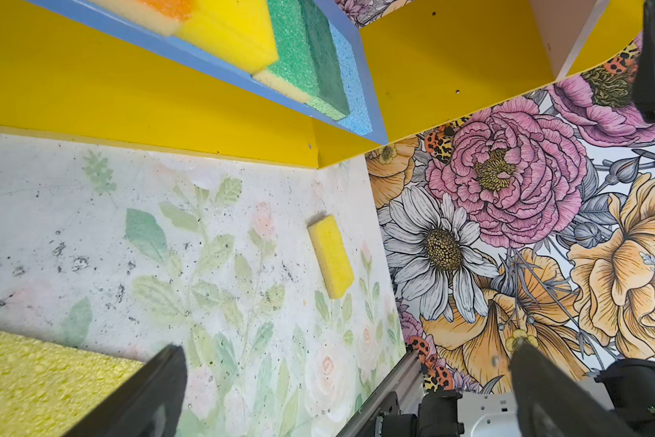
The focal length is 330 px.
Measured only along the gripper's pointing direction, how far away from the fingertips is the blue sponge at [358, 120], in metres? Roughly 0.314 metres.
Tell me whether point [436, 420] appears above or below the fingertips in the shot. Below.
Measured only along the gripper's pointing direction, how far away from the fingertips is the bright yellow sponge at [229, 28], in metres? Roughly 0.149 metres.
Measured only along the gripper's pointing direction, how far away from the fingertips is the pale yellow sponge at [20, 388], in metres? Roughly 0.061 metres.
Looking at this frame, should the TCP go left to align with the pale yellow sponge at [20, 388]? Yes.
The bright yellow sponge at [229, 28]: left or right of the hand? Left.
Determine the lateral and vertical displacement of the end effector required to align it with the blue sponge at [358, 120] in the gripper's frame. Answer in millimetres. Right: 13 millimetres, down: 34 millimetres.
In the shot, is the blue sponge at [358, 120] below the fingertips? No.
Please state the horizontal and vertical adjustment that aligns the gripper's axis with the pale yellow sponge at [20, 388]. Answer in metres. Left: 0.187 metres, down: 0.100 metres.
